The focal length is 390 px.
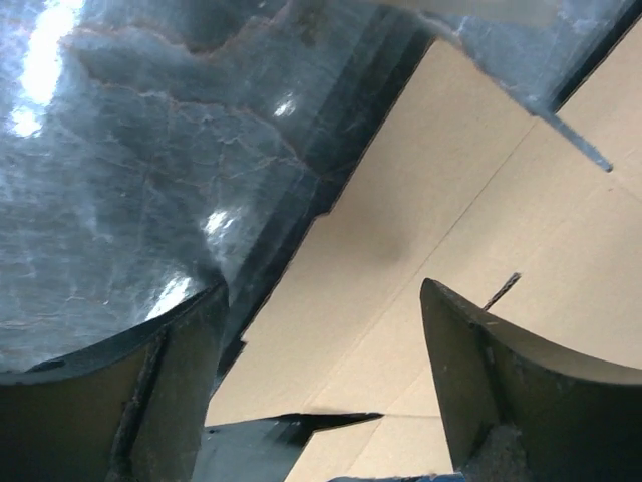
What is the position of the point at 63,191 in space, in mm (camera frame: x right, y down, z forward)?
(-75, -15, 111)

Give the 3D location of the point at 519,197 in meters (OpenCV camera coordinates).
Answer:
(0.081, -0.019, 0.165)

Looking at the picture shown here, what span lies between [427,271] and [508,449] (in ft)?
0.333

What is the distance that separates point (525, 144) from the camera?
0.491ft

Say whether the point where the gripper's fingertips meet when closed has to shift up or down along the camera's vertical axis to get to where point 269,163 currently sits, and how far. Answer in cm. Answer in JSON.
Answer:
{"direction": "up", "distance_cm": 4.4}

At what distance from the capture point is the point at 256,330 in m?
0.161

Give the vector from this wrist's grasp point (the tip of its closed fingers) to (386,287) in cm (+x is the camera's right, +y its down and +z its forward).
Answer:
(2.8, 0.1, 2.1)

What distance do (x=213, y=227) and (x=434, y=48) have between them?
3.53 inches

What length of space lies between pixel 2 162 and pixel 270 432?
180 millimetres

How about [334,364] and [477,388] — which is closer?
[477,388]

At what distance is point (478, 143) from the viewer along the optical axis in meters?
0.142

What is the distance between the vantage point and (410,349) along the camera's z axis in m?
0.208

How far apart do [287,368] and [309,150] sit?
0.337 ft

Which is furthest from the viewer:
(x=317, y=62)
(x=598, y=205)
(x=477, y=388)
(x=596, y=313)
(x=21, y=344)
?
(x=596, y=313)

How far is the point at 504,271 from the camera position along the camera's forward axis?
193mm

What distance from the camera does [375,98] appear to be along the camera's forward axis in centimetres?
12.3

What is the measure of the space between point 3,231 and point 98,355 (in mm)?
62

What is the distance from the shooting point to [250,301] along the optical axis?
158 mm

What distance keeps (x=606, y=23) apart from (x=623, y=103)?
3.7 cm

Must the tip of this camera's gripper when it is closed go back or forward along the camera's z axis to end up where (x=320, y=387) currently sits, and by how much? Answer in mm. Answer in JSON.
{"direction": "forward", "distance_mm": 49}

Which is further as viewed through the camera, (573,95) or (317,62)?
(573,95)

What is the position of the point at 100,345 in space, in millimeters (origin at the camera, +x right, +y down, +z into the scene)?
(-52, 24, 89)

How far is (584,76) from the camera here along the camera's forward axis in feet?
0.462

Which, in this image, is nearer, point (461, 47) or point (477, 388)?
point (477, 388)

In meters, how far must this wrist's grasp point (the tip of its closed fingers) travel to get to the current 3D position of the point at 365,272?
0.022

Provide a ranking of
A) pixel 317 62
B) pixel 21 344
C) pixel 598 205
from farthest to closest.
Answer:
pixel 598 205
pixel 21 344
pixel 317 62

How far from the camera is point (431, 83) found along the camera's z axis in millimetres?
123
